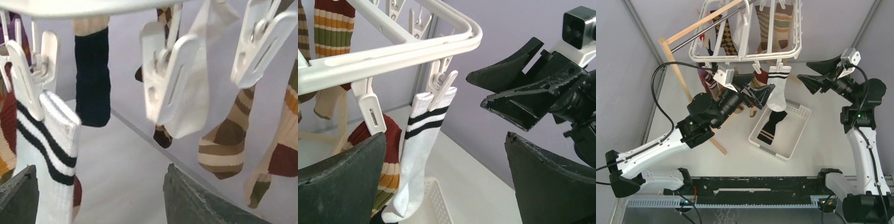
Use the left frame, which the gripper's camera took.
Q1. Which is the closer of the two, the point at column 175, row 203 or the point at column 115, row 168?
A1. the point at column 175, row 203

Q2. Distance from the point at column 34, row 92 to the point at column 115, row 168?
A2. 0.623 metres

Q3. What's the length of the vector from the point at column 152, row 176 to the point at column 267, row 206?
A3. 0.255 metres

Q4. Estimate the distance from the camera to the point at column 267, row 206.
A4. 0.690 metres

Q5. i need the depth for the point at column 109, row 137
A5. 0.896 metres

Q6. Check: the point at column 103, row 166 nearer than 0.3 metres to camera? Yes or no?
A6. no

